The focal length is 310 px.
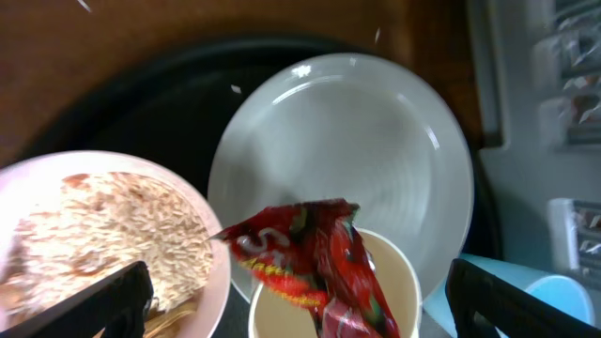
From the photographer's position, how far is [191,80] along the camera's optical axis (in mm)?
187

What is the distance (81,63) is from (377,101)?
0.19m

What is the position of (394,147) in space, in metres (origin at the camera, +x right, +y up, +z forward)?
(0.070, 0.016, 0.227)

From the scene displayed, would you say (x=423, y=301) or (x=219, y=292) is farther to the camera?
(x=423, y=301)

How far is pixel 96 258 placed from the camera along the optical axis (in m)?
0.15

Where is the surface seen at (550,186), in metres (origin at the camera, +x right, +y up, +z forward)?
(0.180, -0.012, 0.218)

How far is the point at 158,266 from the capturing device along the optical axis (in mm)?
161

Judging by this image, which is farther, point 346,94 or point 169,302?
point 346,94

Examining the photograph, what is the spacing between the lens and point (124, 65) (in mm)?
180

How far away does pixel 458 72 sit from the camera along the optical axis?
26.0 cm

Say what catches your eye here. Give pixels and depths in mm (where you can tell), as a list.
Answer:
- small white cup (405,281)
- red wrapper (310,253): 95 mm
- pale plate (357,141): 219 mm

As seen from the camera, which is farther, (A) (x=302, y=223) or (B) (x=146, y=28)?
(B) (x=146, y=28)

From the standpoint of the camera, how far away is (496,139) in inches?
9.91

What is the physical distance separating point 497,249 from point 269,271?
244 millimetres

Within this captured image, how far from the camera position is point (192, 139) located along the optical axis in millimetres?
189

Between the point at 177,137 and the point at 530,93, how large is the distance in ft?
0.80

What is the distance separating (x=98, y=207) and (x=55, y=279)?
39 mm

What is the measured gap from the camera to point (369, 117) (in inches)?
8.67
